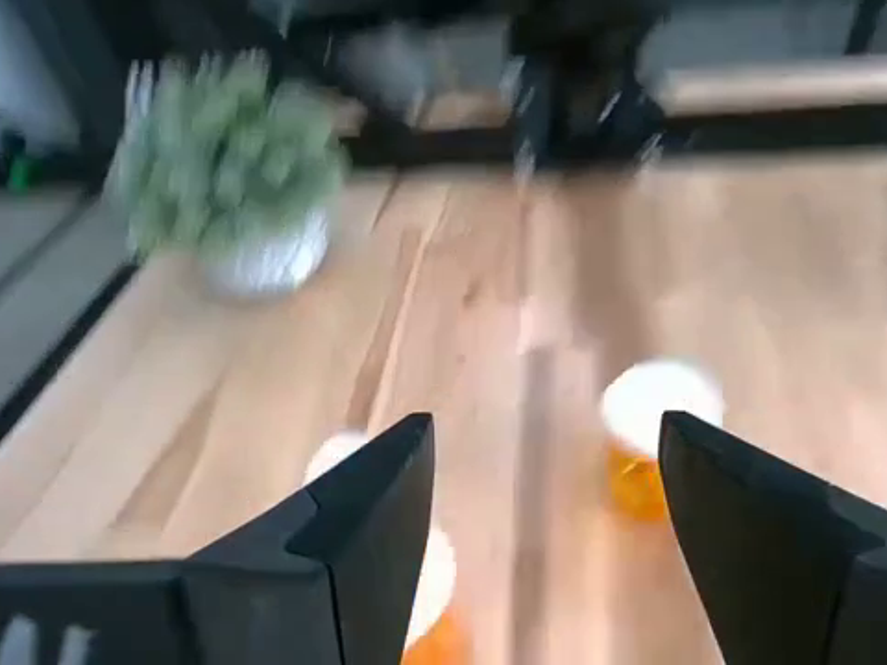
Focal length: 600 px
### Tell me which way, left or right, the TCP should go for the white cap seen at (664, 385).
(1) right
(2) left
1

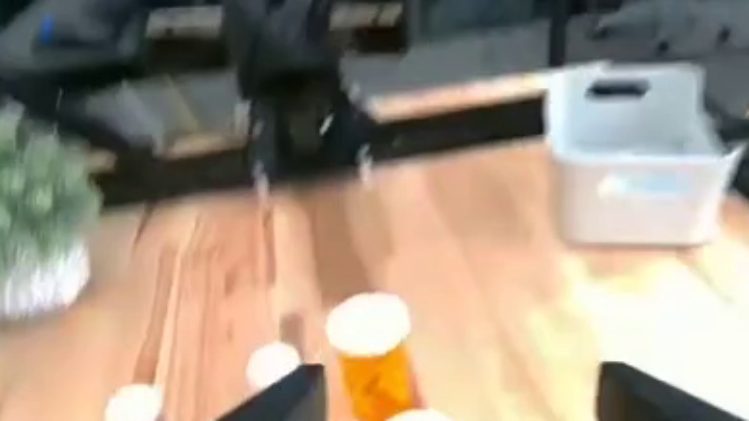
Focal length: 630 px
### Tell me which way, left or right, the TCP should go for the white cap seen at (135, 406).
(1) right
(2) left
2

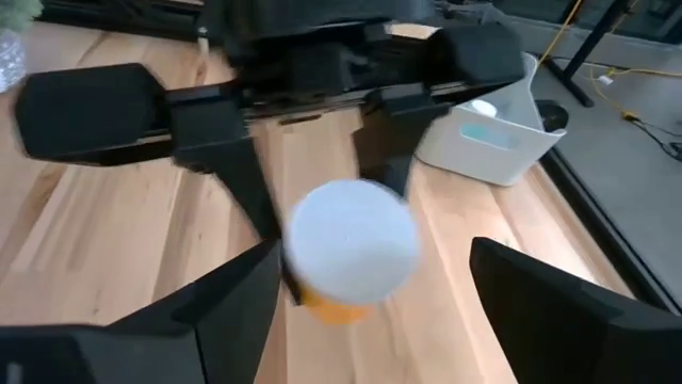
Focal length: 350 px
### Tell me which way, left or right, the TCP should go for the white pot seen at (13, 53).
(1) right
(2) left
2

